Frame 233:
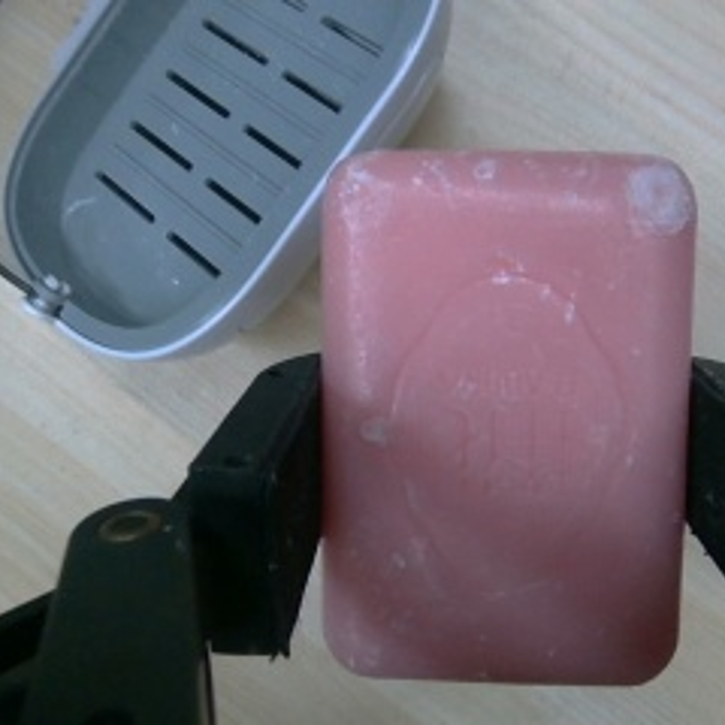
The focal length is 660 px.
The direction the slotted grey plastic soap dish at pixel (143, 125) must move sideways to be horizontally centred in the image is right.
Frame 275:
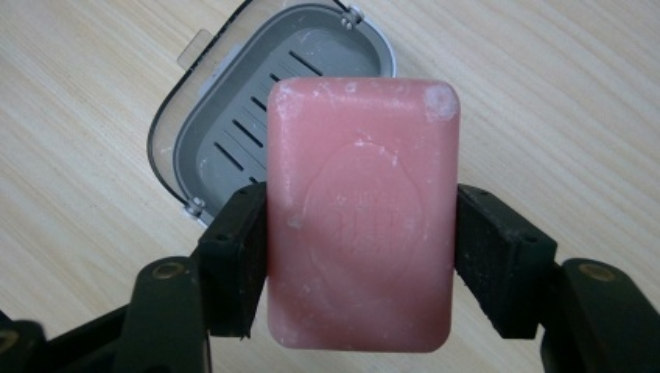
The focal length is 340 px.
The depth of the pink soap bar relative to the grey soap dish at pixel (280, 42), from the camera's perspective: closer.
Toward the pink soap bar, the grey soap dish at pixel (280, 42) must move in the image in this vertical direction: down.
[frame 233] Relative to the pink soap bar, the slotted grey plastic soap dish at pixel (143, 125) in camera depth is farther.
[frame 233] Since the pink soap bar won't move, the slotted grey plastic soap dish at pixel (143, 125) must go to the right in the image to meet it.
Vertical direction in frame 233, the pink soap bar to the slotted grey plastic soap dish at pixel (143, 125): up.
